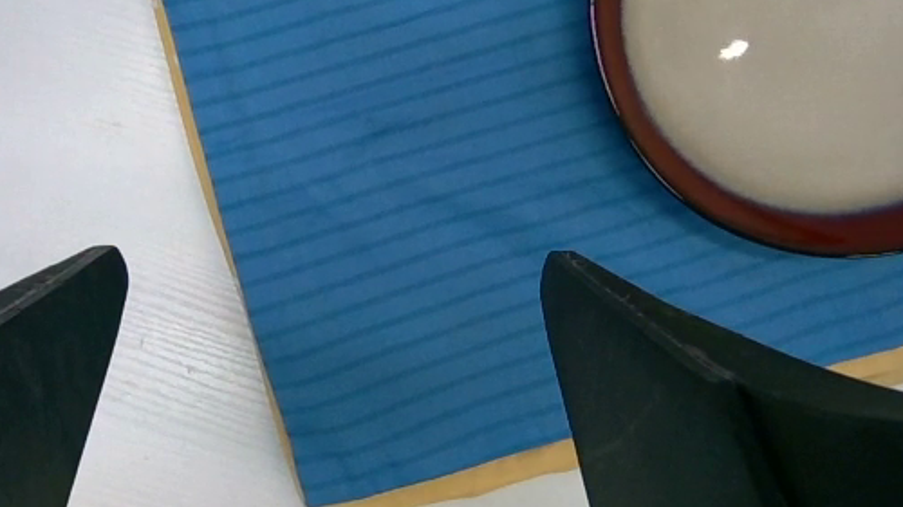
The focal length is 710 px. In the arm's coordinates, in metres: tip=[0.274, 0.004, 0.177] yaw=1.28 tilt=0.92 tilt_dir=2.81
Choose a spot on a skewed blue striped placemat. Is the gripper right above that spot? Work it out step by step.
Skewed blue striped placemat: at (376, 0)
Spot straight below the gripper: (327, 233)
Offset right in the image ≈ 0.022 m
Offset up in the image ≈ 0.102 m
Image right, in the arm's axes = (cos(yaw), sin(yaw)) = (cos(1.28), sin(1.28)) = (0.287, 0.958)
Image up, in the arm's axes = (-sin(yaw), cos(yaw)) = (-0.958, 0.287)
Move = offset right × image right + offset up × image up = 0.022 × (0.287, 0.958) + 0.102 × (-0.958, 0.287) = (-0.091, 0.050) m
Target = tip + move = (0.274, 0.004) + (-0.091, 0.050) = (0.183, 0.054) m
Distance to move = √((-0.091)² + 0.050²) = 0.104 m
Lined up (within 0.02 m)? 0.104 ≥ 0.02, so no
